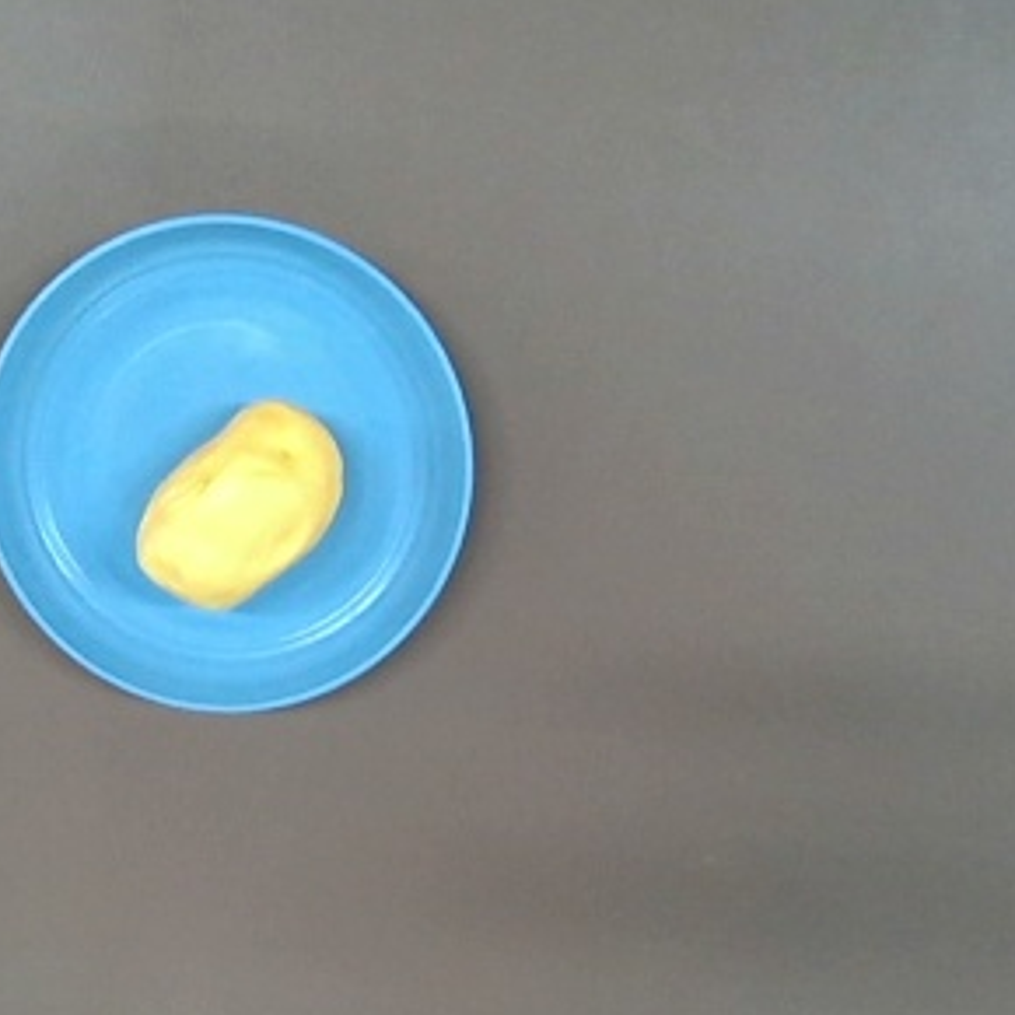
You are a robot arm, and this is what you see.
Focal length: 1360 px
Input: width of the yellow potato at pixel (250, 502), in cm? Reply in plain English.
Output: A grasp on the yellow potato at pixel (250, 502) requires a jaw opening of about 5.8 centimeters.
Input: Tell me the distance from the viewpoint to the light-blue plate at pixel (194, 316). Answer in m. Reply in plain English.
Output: The estimated depth of the light-blue plate at pixel (194, 316) from the camera is 0.545 meters.
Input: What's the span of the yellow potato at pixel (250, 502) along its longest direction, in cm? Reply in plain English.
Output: At full length, the yellow potato at pixel (250, 502) measures close to 8.8 centimeters.
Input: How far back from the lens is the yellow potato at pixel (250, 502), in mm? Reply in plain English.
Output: In this image, the depth of the yellow potato at pixel (250, 502) is roughly 517 millimeters.
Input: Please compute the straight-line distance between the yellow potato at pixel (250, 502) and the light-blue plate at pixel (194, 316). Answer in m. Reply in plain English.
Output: The actual distance between the yellow potato at pixel (250, 502) and the light-blue plate at pixel (194, 316) is close to 0.087 meters.
